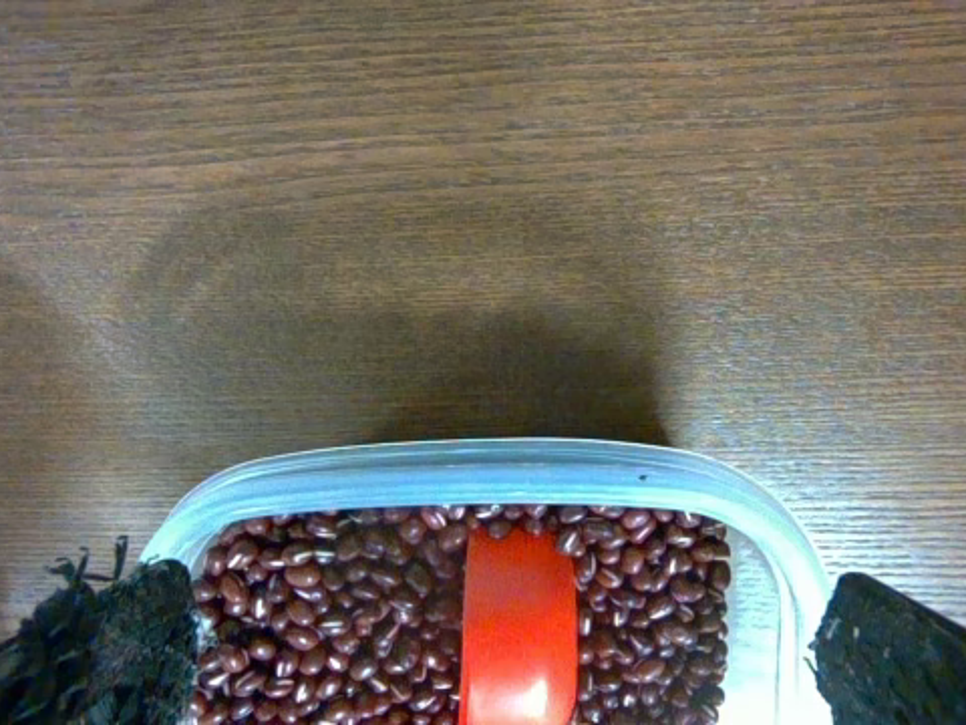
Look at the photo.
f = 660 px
- How far away along the pointing direction is the red scoop from the gripper fingertips?
[A] 4 cm
[B] 3 cm
[C] 5 cm
- C
